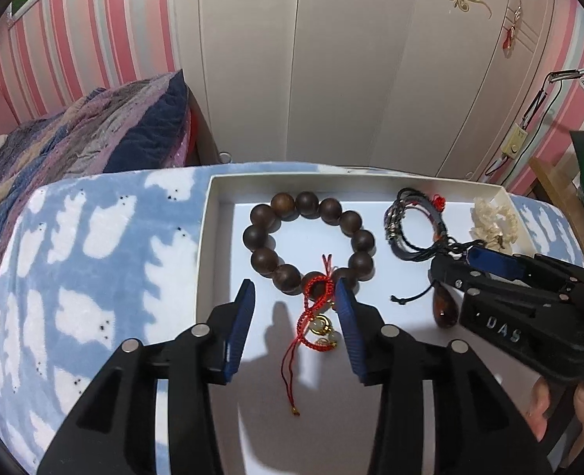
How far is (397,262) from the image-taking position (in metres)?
0.184

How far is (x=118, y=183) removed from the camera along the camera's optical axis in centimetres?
20.1

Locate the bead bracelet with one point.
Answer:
(305, 242)

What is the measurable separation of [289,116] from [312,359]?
0.901 m

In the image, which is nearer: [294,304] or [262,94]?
[294,304]

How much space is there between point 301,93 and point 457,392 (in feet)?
3.032

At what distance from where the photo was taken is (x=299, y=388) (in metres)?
0.132

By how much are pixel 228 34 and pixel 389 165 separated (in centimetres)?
91.7

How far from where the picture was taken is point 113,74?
3.196 ft

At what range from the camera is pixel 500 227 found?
7.55 inches

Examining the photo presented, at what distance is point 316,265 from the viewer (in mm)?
177

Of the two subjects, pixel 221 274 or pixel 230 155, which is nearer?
pixel 221 274

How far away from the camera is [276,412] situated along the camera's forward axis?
122 millimetres

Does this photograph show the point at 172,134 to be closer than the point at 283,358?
No

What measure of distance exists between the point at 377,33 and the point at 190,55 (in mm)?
644

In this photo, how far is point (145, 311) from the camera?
145 millimetres

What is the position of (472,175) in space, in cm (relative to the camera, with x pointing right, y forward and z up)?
(106.6, 109.6, 34.9)

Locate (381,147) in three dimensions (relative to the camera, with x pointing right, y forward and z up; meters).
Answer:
(0.405, 0.987, 0.403)
